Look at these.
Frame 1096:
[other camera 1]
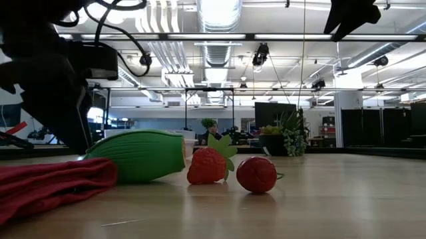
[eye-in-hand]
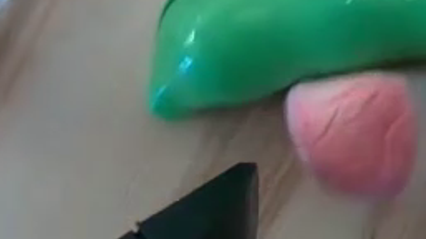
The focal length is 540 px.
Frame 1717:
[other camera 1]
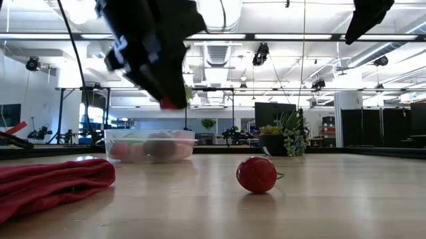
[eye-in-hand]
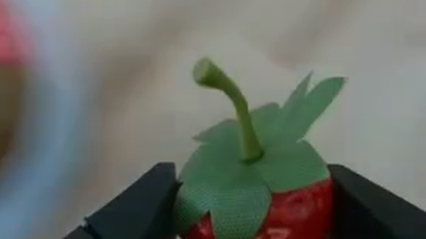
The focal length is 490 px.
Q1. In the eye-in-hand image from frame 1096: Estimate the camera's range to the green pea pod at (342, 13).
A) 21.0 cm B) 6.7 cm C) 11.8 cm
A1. C) 11.8 cm

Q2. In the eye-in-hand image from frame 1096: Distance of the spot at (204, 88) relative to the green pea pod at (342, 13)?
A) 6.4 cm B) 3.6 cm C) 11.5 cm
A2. B) 3.6 cm

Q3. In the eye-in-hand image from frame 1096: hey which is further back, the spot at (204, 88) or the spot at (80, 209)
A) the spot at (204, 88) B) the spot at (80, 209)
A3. B) the spot at (80, 209)

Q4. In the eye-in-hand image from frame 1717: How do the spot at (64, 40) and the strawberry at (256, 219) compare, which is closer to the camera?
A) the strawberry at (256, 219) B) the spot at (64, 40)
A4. A) the strawberry at (256, 219)

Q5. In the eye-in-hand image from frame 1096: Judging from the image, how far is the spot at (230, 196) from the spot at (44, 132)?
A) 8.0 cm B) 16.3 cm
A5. A) 8.0 cm

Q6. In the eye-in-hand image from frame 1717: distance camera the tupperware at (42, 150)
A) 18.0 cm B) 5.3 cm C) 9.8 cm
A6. A) 18.0 cm

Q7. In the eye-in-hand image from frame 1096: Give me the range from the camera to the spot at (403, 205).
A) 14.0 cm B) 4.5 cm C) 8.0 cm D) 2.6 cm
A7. A) 14.0 cm

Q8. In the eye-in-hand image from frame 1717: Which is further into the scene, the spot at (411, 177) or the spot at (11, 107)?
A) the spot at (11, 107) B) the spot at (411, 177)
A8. B) the spot at (411, 177)

